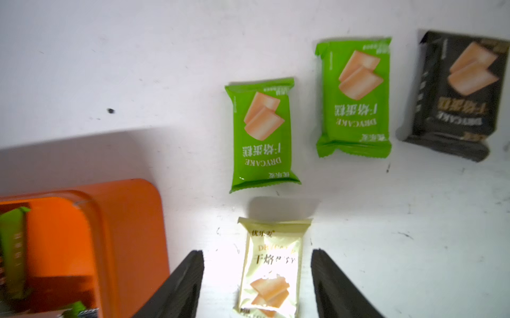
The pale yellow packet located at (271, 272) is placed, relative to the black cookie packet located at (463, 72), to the left in this shot.
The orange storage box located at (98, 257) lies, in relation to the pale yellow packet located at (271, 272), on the left side of it in the image.
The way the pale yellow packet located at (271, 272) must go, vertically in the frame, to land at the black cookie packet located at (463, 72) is up.
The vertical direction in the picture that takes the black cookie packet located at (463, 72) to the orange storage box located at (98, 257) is down.
